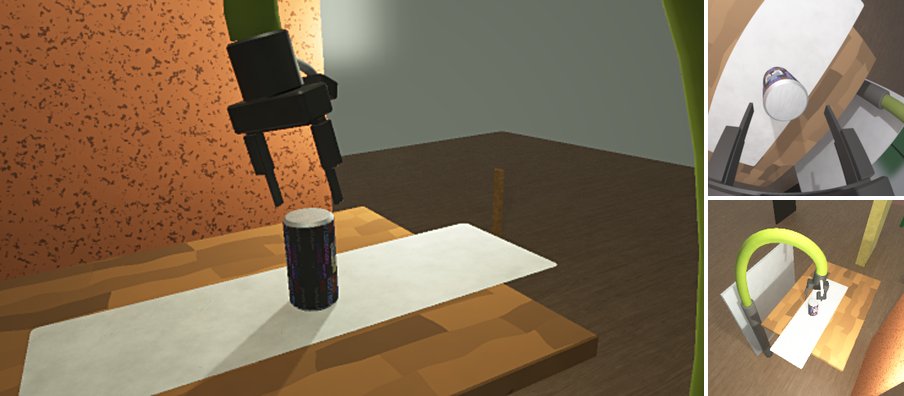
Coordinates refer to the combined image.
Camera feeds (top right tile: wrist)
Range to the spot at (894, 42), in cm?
I'd estimate 159.1 centimeters.
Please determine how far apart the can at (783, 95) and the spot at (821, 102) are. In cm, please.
Somewhere around 19.7 centimeters.
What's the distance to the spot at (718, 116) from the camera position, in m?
0.239 meters.
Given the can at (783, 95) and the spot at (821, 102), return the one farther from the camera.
the spot at (821, 102)
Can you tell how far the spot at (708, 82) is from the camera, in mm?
Somewhere near 198 millimeters.
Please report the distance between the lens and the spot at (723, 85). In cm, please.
That's 21.6 centimeters.
